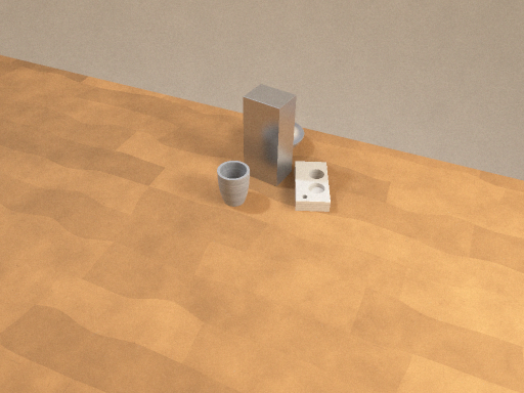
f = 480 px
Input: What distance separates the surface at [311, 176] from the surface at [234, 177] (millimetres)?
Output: ~124 mm.
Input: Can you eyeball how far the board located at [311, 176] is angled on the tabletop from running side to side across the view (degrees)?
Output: ~88 deg.
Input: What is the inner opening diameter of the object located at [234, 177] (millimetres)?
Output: ~39 mm.
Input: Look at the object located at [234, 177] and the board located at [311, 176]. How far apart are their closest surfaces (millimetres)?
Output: ~69 mm.
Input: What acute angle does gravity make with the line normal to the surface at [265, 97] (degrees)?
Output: ~1 deg.
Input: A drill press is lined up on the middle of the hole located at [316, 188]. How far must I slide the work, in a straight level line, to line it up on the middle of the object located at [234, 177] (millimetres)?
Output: ~122 mm.
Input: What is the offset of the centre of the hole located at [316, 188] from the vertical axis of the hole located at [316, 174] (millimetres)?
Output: ~34 mm.
